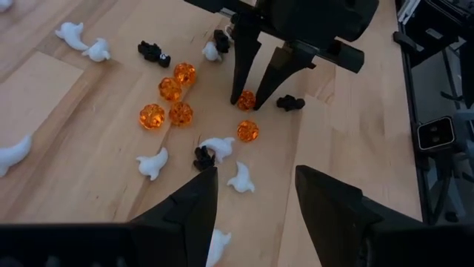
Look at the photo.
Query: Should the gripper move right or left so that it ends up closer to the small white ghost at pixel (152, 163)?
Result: left
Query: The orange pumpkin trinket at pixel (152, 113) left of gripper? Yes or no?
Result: yes
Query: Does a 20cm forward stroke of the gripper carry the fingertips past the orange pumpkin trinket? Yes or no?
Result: yes
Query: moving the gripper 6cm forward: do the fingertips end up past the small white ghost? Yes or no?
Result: no
